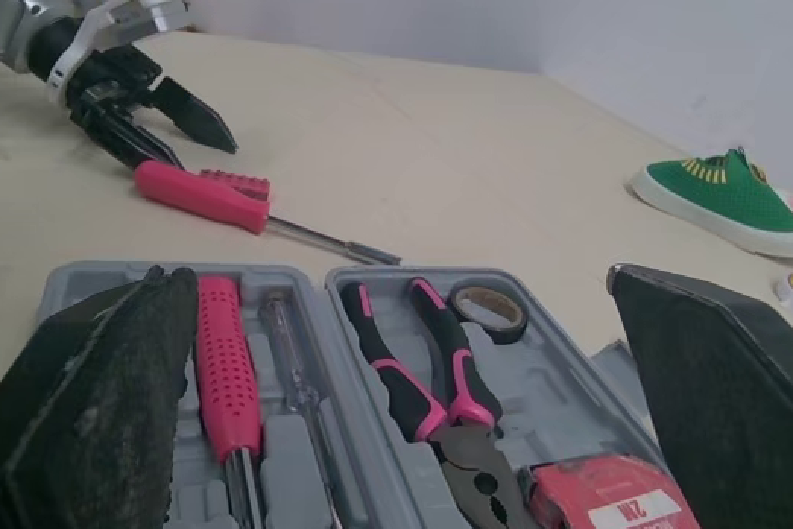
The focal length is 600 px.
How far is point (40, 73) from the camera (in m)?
0.408
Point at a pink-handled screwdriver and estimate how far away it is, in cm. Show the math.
Position in the image: (225, 373)
Edges: (208, 435), (261, 429)
Apparent span = √((261 - 208)² + (435 - 429)²) = 53 px
Real span ≈ 1.9 cm
Depth = focal length · real span / apparent span = 600 · 1.9 / 53 = 21.5 cm
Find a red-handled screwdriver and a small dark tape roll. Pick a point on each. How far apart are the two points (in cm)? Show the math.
Red-handled screwdriver: at (169, 184), depth ≈ 36.6 cm
Small dark tape roll: at (496, 312), depth ≈ 33.4 cm
Offset across the image ≈ 20.7 cm
Depth offset = 36.6 - 33.4 = 3.2 cm
Distance = √(offset across the image² + depth offset²) = √(20.7² + 3.2²) = 20.9 cm
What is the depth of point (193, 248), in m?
0.337
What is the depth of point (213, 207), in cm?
36.7
